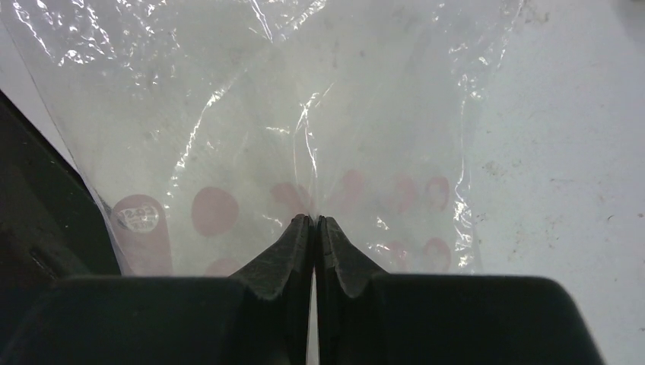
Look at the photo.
In camera coordinates, the surface at [386, 264] has a depth of 264 millimetres.
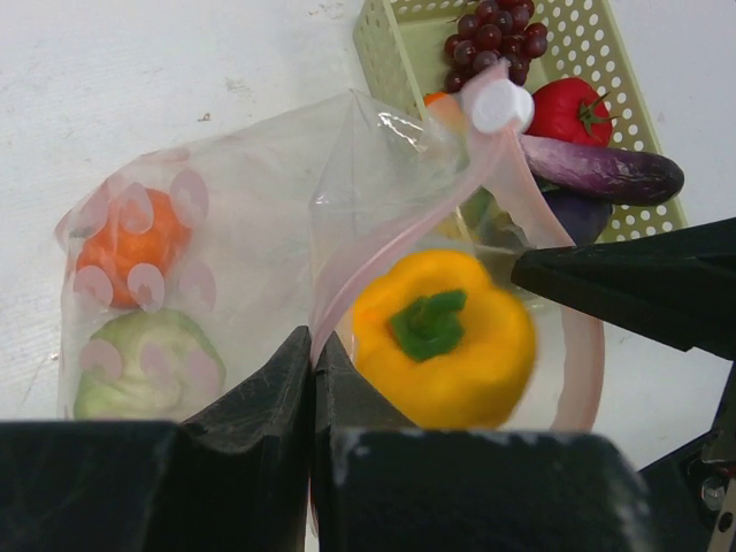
In camera coordinates, the surface at [550, 66] has a depth of 504 millimetres.
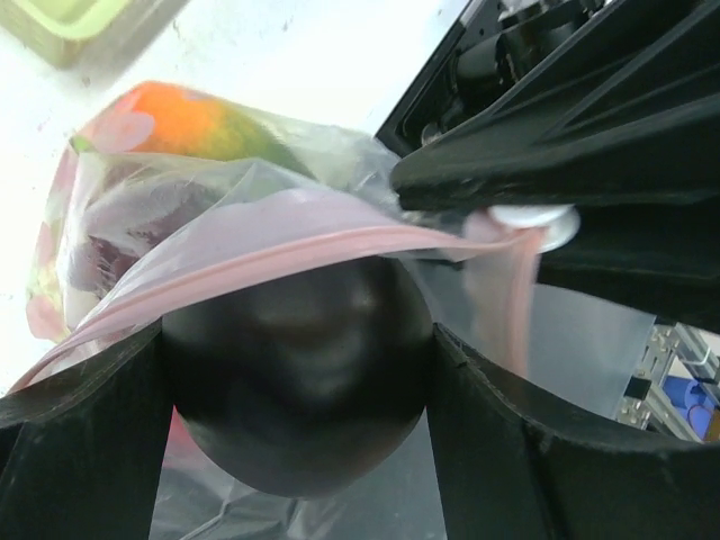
In camera coordinates, the surface at [232, 299] has a depth of 108 millimetres.
